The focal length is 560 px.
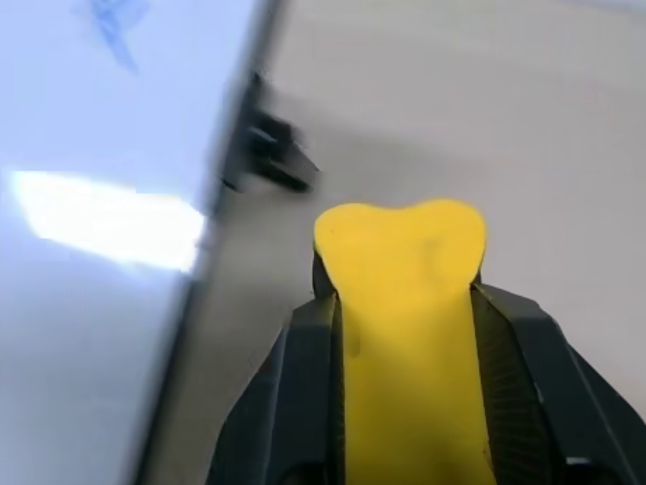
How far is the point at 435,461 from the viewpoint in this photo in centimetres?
8.7

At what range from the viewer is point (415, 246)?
10.6 cm

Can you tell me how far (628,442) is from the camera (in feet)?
0.202

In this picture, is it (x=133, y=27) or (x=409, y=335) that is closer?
(x=409, y=335)

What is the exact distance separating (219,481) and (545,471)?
0.124 feet

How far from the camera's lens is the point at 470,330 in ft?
0.314

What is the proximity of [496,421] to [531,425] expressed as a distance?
16mm

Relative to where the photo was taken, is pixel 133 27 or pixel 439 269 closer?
pixel 439 269

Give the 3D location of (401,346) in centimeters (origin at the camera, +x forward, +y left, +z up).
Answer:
(9.5, -1.4, -1.8)

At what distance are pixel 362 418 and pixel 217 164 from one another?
0.335ft

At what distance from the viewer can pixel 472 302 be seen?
9.8 cm

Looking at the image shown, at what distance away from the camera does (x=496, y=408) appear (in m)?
0.081

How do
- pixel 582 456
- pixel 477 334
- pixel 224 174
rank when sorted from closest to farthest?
pixel 582 456 < pixel 477 334 < pixel 224 174

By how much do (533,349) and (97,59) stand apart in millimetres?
160

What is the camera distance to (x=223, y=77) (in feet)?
0.567

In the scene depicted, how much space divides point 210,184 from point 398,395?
99 mm

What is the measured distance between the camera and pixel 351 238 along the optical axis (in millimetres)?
108

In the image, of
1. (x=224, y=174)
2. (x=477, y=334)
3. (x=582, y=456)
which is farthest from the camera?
(x=224, y=174)

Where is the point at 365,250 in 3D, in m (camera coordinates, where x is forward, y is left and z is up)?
(0.106, -0.008, -0.002)

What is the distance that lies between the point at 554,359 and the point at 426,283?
0.109ft

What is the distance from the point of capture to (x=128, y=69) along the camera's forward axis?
0.573 feet

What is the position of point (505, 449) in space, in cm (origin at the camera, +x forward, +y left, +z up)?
(7.6, -2.6, -2.9)
